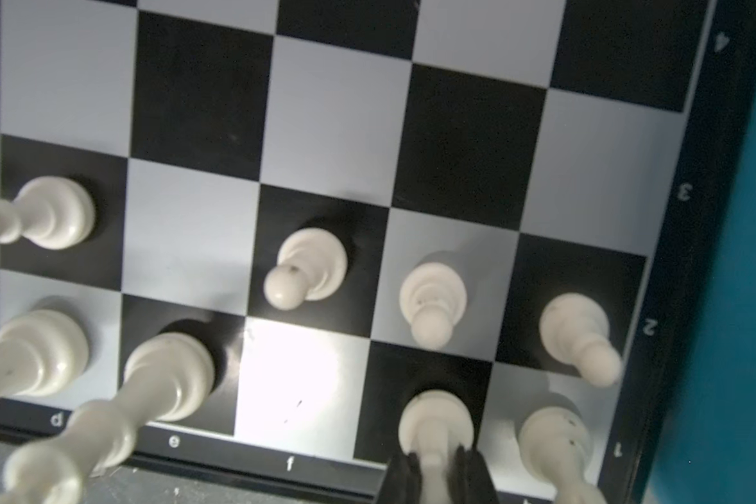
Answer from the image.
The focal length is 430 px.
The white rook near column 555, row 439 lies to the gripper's right.
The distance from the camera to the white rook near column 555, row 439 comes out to 102 mm.
